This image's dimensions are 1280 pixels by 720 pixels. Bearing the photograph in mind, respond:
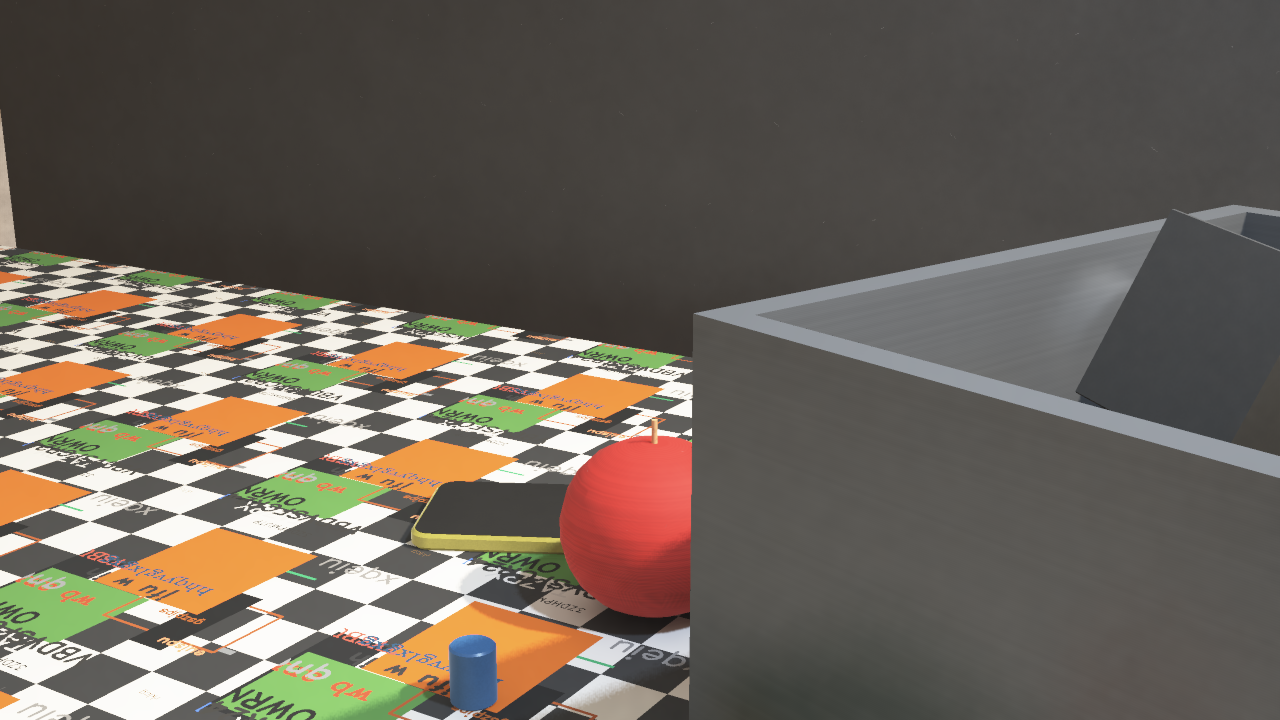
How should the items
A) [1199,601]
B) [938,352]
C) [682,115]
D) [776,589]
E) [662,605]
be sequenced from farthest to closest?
[682,115]
[662,605]
[938,352]
[776,589]
[1199,601]

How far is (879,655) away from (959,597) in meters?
0.036

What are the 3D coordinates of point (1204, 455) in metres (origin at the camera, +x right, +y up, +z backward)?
(0.119, -0.020, -0.307)

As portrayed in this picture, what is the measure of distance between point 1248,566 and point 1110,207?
2.152ft

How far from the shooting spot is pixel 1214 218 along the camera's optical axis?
0.578 m

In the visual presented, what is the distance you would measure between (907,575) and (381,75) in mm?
923

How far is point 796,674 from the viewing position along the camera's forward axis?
418 millimetres

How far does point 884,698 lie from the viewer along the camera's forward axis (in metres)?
0.392

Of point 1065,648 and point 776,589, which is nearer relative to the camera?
point 1065,648

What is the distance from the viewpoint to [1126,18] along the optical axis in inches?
35.01

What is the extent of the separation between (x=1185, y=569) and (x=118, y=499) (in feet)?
1.915

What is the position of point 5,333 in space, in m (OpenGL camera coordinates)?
(-0.468, 0.020, -1.077)

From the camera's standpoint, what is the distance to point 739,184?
1055 mm

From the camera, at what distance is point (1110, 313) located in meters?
0.544

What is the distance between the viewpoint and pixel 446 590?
0.645 m

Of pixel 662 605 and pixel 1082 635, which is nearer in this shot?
pixel 1082 635

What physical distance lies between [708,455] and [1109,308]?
196 mm

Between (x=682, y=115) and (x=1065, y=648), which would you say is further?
(x=682, y=115)

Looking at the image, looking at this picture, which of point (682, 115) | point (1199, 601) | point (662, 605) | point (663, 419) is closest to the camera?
point (1199, 601)

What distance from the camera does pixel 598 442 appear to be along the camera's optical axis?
0.839m

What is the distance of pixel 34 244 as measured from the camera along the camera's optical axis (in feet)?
4.925

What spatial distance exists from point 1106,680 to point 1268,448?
0.131m

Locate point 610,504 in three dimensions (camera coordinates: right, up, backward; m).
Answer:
(-0.012, -0.058, -0.587)
